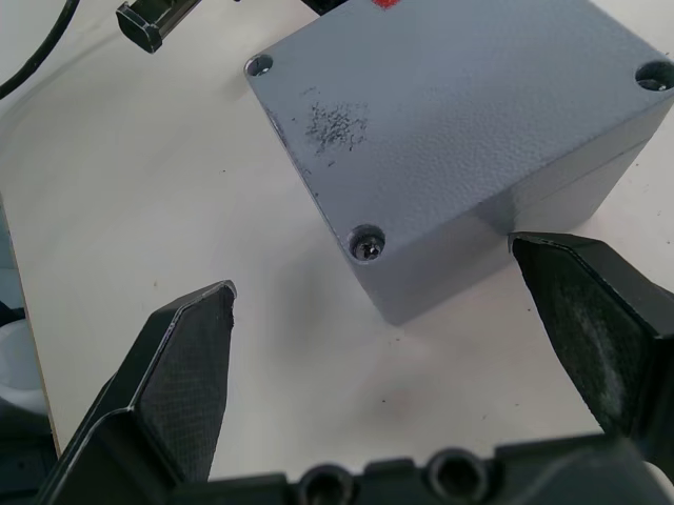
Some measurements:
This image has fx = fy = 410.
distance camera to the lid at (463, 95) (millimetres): 86
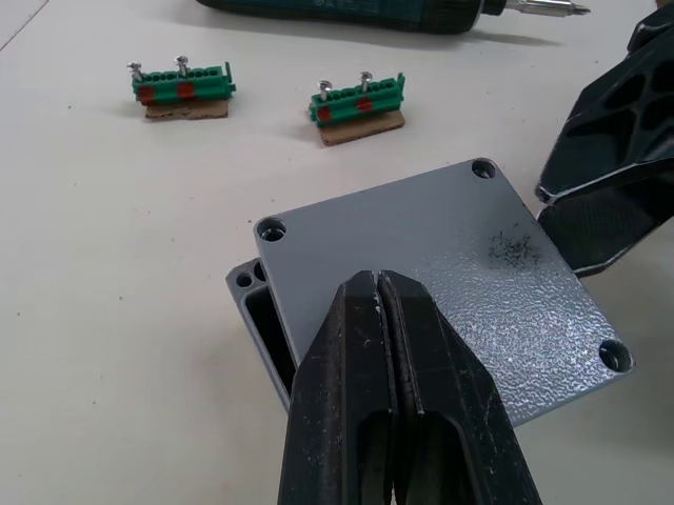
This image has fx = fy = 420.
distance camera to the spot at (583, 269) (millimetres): 126
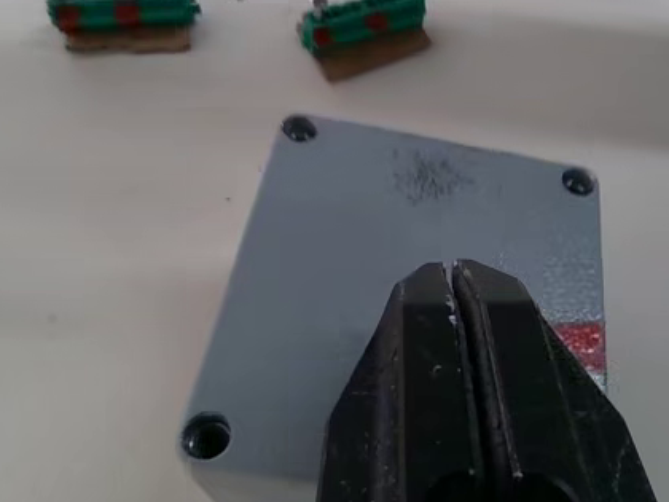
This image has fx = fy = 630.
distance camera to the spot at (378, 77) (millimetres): 217
